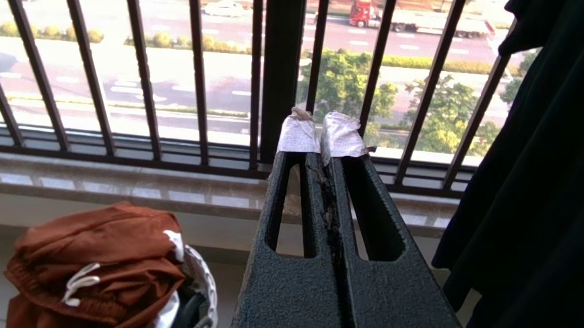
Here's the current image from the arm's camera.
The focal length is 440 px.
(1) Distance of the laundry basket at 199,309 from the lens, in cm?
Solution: Roughly 78.6 centimetres.
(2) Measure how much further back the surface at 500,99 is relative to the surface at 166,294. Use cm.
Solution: Roughly 23.6 centimetres.
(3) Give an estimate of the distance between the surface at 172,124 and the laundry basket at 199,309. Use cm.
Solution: Roughly 51.7 centimetres.
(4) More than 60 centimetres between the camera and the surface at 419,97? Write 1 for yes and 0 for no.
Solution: 1
